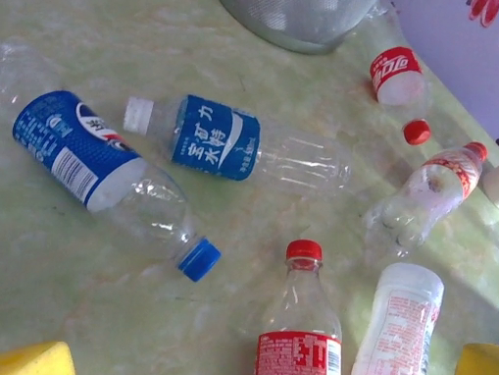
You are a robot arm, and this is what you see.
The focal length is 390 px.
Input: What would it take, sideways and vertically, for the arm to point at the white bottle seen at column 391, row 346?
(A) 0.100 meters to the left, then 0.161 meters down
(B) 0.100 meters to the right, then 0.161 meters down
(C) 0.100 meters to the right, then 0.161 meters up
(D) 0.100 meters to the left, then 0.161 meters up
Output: B
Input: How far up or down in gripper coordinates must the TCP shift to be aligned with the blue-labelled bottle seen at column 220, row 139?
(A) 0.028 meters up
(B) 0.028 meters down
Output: B
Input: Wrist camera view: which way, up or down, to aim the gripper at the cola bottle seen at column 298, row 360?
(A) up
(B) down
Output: B
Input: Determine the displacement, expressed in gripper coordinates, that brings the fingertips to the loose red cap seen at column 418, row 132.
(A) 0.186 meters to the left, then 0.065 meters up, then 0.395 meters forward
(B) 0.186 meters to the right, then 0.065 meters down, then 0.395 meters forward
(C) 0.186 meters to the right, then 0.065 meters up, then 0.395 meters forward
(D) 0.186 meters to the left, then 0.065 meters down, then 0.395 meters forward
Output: B
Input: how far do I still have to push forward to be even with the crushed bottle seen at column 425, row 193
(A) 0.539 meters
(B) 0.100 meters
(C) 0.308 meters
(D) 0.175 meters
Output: C
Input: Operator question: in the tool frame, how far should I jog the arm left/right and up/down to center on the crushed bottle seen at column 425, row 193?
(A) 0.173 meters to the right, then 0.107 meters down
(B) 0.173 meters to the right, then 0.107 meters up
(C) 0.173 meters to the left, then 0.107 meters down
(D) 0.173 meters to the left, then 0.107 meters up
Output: A
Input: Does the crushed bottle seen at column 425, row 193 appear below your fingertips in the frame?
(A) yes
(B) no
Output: B
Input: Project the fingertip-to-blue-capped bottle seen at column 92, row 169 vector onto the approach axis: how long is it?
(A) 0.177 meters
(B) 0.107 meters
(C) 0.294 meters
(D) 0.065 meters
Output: A
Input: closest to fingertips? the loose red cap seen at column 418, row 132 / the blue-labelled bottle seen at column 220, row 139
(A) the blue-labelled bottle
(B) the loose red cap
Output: A
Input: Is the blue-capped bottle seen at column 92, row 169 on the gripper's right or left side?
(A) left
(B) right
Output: A
